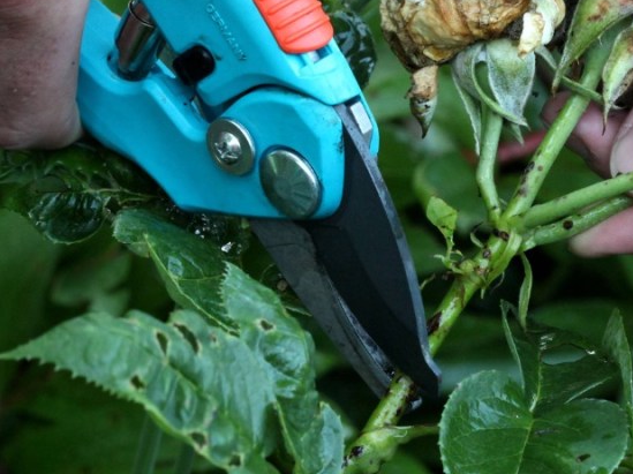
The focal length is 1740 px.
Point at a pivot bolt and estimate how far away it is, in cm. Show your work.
Location: (289, 183)
Edges: (269, 151), (310, 213)
Span in the image = √((310 - 269)² + (213 - 151)²) = 74 px
True span ≈ 1.8 cm
Depth = focal length · true span / span in the image = 1740 · 1.8 / 74 = 42.3 cm
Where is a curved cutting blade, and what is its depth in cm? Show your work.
Location: (358, 272)
Edges: (337, 108), (385, 388)
Span in the image = √((385 - 337)² + (388 - 108)²) = 284 px
True span ≈ 6.7 cm
Depth = focal length · true span / span in the image = 1740 · 6.7 / 284 = 41.0 cm
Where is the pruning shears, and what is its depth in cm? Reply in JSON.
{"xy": [253, 123], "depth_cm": 41.4}
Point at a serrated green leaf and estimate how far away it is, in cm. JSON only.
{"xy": [288, 382], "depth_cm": 37.2}
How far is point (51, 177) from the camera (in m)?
0.449
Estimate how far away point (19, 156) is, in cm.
45.0
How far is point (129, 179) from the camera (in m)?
0.454
